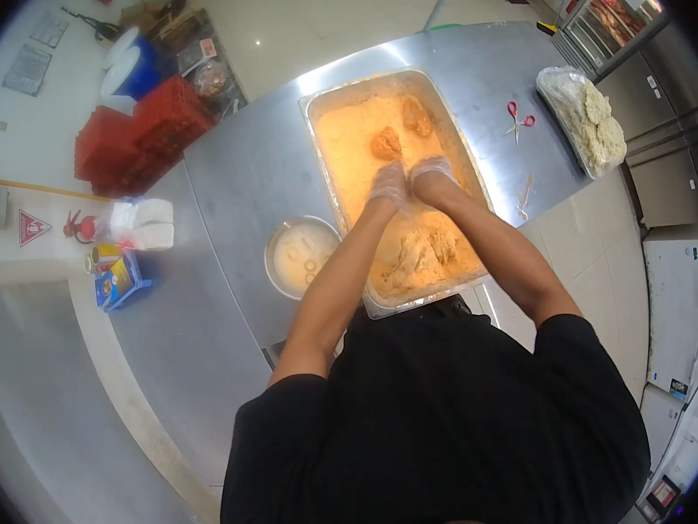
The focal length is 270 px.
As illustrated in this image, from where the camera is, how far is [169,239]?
0.71 metres

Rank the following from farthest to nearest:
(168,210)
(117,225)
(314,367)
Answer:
(168,210)
(117,225)
(314,367)

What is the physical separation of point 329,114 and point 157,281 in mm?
779

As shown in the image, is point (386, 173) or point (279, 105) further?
point (279, 105)

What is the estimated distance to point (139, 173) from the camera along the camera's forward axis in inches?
41.67

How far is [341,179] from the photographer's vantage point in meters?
0.65

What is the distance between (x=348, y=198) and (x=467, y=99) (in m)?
0.49

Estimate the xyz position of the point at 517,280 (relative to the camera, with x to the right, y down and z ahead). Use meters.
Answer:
(0.229, 0.024, 0.311)

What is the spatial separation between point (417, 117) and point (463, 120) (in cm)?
17.6

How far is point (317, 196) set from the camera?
0.69 m

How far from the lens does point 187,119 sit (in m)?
1.03

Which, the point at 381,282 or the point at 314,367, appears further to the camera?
the point at 381,282

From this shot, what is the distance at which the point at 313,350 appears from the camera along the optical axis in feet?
1.04

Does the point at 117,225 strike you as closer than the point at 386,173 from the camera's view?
No

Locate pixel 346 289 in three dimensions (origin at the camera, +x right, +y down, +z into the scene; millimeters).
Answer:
(-3, 37, 363)

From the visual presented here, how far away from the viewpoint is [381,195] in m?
0.42

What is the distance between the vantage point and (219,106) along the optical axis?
4.874ft

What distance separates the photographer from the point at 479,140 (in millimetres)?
636

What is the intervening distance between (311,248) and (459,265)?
0.36m

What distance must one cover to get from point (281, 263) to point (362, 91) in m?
0.48

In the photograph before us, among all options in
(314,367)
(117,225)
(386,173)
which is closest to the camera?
(314,367)

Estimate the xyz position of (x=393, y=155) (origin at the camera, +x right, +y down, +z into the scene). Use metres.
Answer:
(0.108, -0.259, 0.609)

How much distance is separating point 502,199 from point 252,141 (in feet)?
2.43
